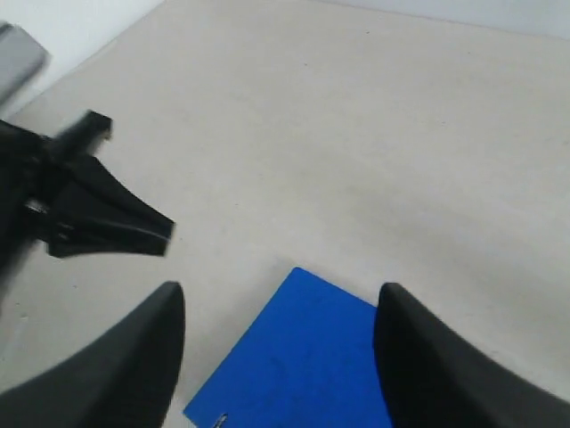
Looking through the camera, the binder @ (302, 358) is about 35 cm away.
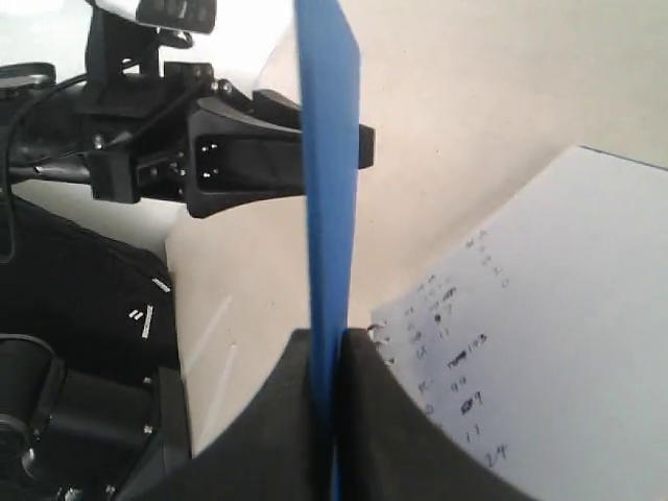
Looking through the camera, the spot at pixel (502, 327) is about 25 cm away.
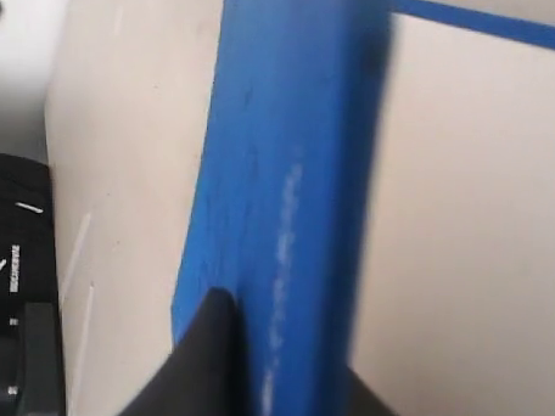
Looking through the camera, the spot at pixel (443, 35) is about 17 cm away.
